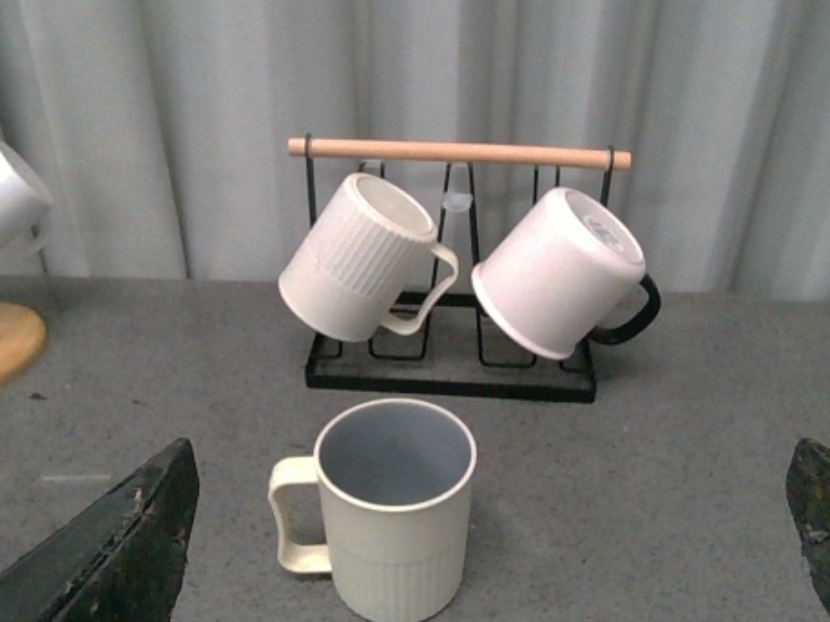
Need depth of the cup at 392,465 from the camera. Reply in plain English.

Approximately 42.9 cm.

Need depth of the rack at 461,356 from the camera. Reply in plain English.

Approximately 60.4 cm.

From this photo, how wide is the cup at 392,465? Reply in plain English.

Somewhere near 10.3 cm.

